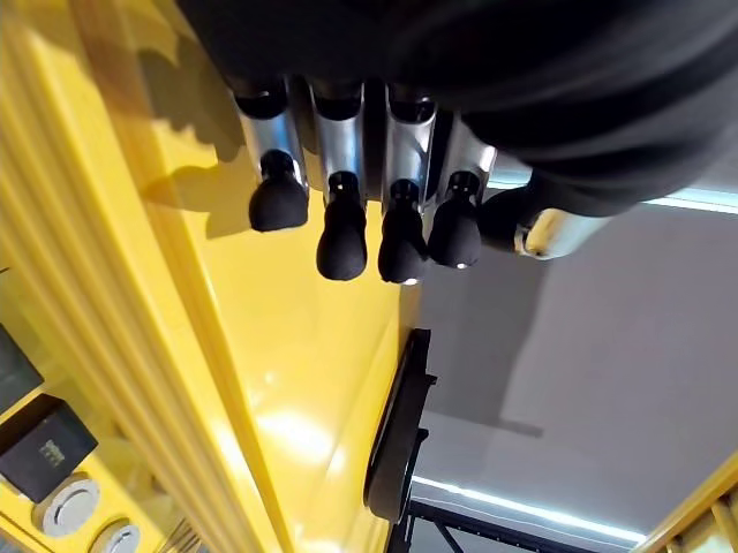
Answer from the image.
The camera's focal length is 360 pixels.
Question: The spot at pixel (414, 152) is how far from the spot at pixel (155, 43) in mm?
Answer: 69

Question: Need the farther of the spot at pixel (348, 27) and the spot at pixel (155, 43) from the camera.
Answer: spot at pixel (155, 43)

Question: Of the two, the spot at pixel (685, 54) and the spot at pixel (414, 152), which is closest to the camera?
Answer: spot at pixel (685, 54)

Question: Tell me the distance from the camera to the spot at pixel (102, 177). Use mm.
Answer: 87

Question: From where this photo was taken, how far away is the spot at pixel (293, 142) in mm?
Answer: 97

